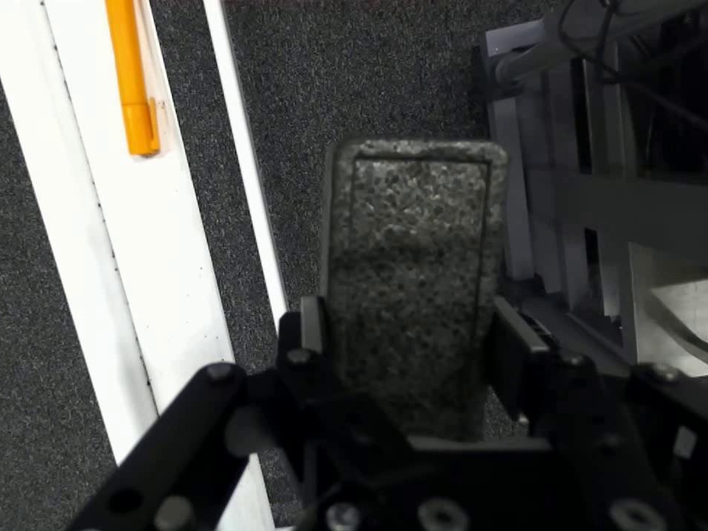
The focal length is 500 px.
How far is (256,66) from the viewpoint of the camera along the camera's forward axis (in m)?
1.030

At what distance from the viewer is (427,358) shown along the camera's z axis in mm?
157

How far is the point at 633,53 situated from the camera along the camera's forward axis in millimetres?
727

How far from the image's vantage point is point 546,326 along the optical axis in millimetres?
898

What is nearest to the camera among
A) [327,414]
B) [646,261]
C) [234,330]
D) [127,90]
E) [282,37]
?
[327,414]

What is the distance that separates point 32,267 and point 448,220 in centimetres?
123.9

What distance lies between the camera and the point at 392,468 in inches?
3.31

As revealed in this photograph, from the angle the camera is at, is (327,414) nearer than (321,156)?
Yes

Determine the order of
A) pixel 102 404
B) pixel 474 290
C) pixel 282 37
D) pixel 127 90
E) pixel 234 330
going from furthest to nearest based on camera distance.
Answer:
pixel 234 330 > pixel 282 37 > pixel 102 404 > pixel 127 90 > pixel 474 290

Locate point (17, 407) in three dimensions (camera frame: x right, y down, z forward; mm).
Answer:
(-843, 357, 1187)

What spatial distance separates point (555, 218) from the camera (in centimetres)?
101.0

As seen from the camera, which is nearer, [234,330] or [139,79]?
[139,79]

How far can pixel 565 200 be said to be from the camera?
2.971ft

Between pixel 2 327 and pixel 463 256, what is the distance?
1.334 meters

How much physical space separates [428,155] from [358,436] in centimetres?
8.3

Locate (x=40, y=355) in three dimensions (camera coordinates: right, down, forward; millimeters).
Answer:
(-761, 219, 1158)

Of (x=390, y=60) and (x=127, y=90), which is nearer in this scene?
(x=127, y=90)

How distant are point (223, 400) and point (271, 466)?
123.1 cm

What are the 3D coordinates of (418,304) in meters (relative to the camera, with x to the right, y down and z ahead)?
(0.019, 0.012, 0.153)

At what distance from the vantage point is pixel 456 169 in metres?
0.146

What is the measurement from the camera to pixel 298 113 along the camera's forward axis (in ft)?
3.454

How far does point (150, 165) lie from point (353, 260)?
0.217 meters

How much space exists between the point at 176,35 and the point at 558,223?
0.859m
